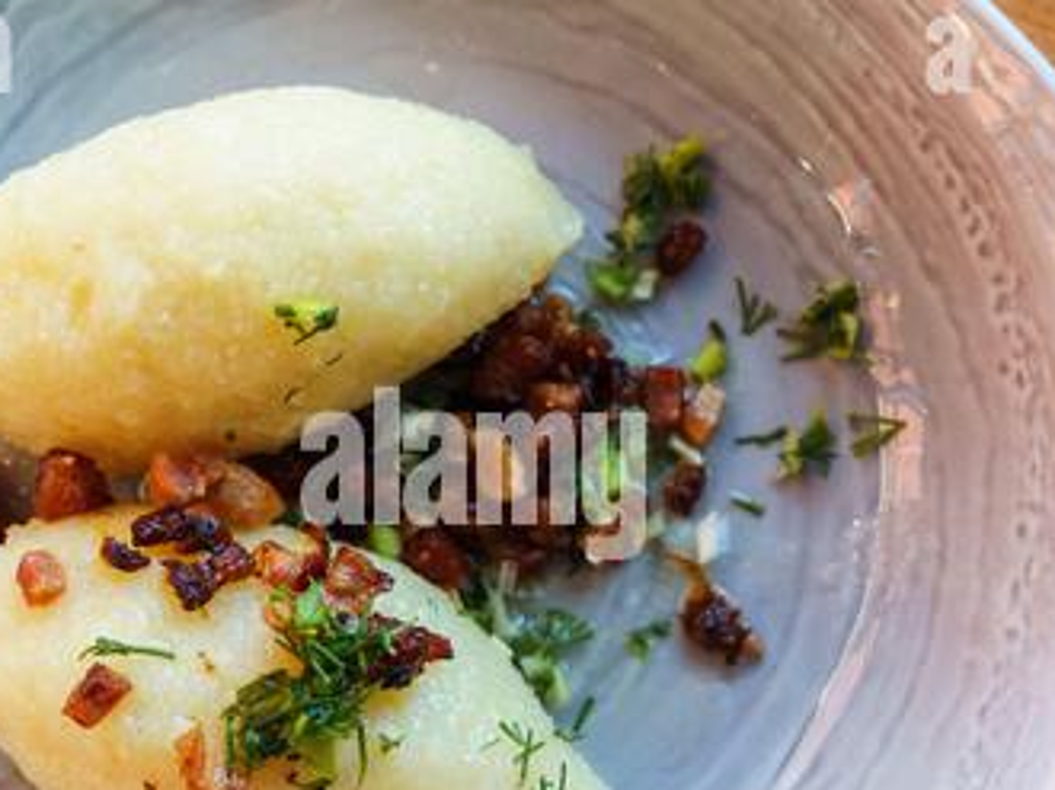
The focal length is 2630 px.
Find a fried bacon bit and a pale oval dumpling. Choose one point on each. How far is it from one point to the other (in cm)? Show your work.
Fried bacon bit: pixel (720, 625), depth ≈ 43.4 cm
Pale oval dumpling: pixel (206, 273), depth ≈ 39.8 cm
Offset across the image ≈ 9.8 cm
Depth offset = 43.4 − 39.8 = 3.6 cm
Distance = √(offset across the image² + depth offset²) = √(9.8² + 3.6²) = 10.4 cm
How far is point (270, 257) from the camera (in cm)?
40.1
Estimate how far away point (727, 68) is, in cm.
44.4
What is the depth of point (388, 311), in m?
0.410
